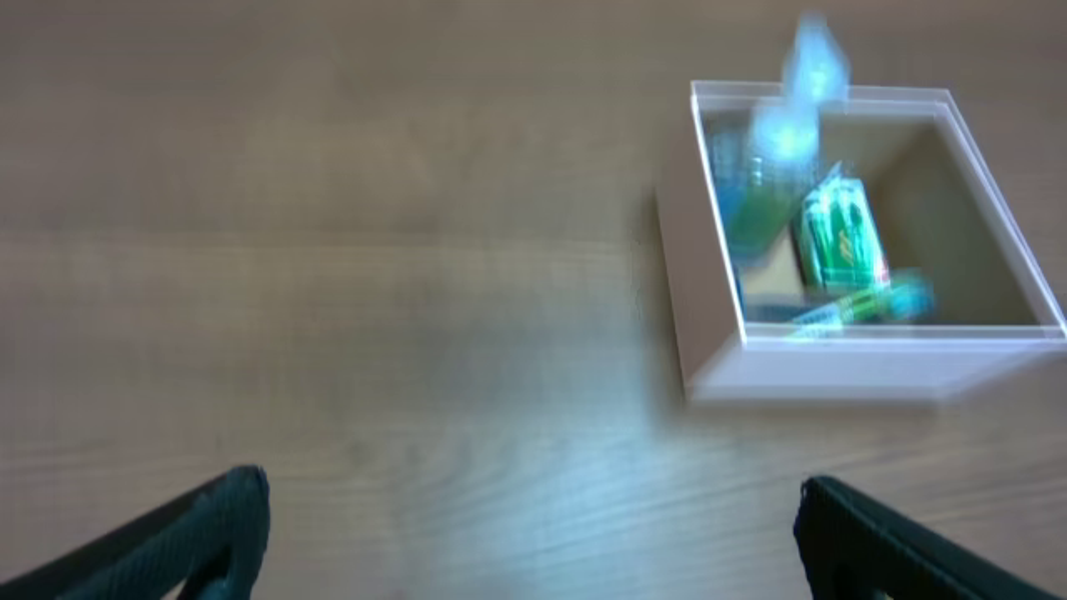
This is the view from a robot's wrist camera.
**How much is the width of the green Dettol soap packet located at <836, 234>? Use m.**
0.061 m

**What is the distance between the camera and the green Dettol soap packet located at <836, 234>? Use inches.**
16.1 in

